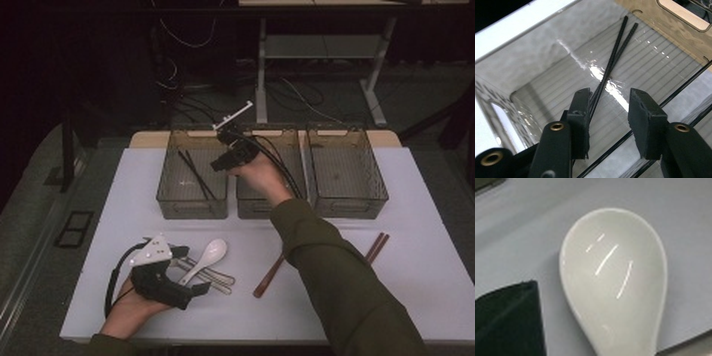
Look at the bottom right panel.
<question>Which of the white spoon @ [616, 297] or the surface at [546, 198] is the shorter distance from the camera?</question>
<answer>the white spoon @ [616, 297]</answer>
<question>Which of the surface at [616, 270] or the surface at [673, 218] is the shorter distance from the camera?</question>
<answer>the surface at [616, 270]</answer>
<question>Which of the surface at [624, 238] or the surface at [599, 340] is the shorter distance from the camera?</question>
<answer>the surface at [599, 340]</answer>
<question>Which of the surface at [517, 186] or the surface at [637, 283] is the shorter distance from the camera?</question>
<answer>the surface at [637, 283]</answer>
